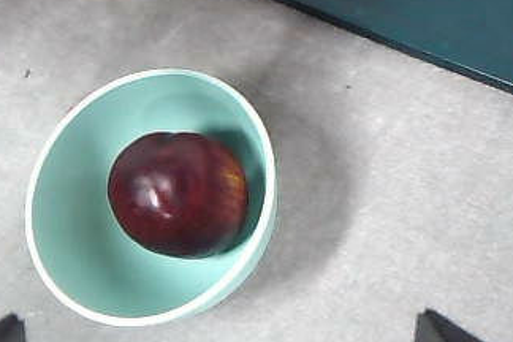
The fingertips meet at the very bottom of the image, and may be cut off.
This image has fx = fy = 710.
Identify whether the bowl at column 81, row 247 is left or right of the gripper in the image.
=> left
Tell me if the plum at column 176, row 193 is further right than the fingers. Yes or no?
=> no
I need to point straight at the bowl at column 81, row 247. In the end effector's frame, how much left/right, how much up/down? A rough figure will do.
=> left: 0.07m, then down: 0.09m
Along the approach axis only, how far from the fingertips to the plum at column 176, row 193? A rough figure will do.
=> roughly 0.18m
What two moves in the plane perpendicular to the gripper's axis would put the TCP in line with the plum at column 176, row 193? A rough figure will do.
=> left: 0.02m, then down: 0.05m
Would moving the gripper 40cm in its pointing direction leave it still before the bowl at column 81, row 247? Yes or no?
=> no
